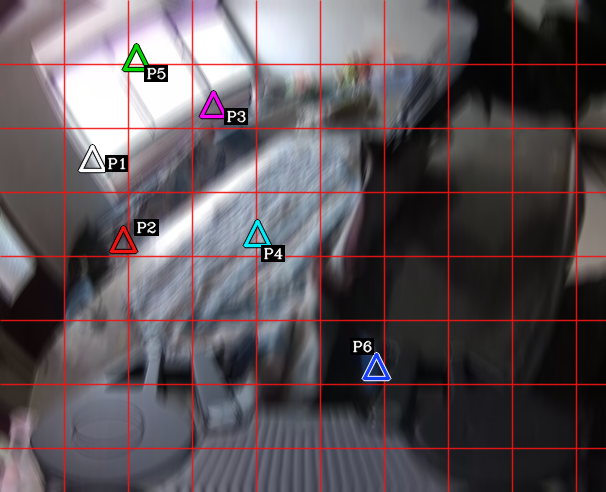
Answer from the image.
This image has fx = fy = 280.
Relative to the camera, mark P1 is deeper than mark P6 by 192 cm.
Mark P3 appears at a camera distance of 247 cm.
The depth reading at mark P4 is 36 cm.
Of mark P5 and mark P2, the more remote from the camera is mark P5.
